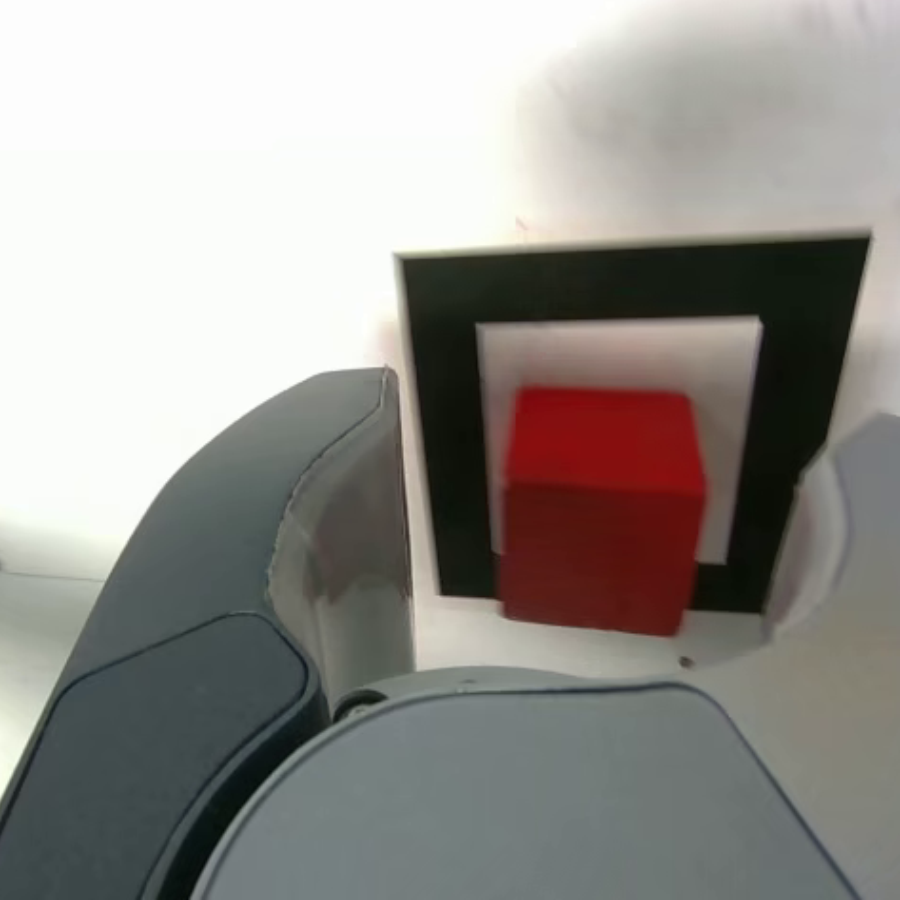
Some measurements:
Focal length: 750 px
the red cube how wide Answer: 0.040 meters
